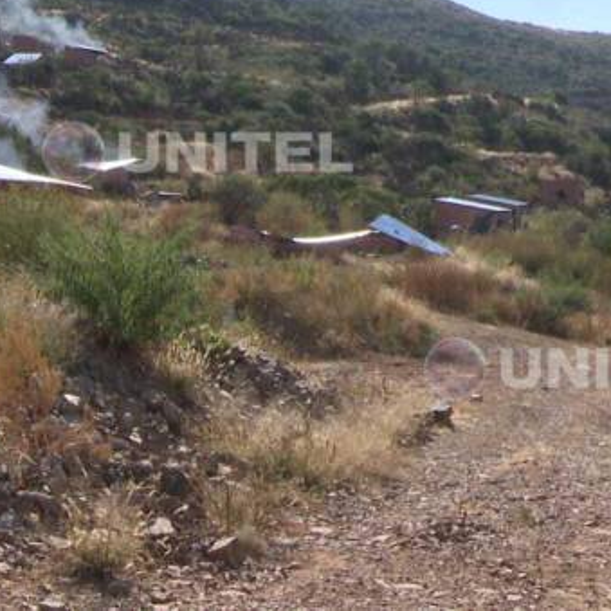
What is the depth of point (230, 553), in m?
6.461
